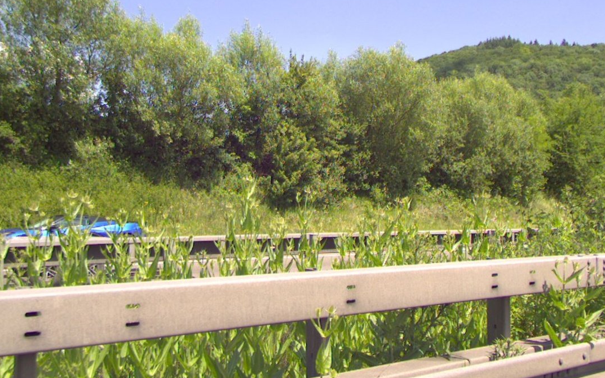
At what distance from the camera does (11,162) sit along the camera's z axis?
22.3m

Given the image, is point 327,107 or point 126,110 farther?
point 327,107

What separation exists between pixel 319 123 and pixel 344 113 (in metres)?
2.34

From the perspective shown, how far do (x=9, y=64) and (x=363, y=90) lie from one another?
19.7 metres

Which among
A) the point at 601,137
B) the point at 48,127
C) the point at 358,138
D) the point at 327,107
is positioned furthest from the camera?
the point at 601,137

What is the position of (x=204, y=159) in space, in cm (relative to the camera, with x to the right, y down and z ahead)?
(-517, -152, 2881)

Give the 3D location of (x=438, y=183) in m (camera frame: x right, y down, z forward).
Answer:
(9.18, -0.36, 39.52)

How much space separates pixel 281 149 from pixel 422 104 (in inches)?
391

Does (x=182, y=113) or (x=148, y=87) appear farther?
(x=182, y=113)

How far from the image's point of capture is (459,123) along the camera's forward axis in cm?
3979

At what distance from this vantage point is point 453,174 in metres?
39.9

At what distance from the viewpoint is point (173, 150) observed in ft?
93.2

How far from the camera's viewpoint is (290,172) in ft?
92.7

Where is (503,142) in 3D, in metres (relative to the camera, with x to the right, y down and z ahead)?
(14.61, -3.27, 42.85)

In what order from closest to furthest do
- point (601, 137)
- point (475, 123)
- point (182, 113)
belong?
1. point (182, 113)
2. point (475, 123)
3. point (601, 137)

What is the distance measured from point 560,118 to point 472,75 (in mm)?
11971

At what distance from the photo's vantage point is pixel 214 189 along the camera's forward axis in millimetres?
28666

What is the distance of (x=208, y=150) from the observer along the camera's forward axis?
29.9m

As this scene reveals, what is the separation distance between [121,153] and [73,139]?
447 cm

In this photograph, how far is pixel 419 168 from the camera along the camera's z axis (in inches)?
1624

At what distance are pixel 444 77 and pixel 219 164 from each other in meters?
23.4

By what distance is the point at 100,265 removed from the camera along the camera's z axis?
3669mm

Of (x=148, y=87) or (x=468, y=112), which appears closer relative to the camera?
(x=148, y=87)
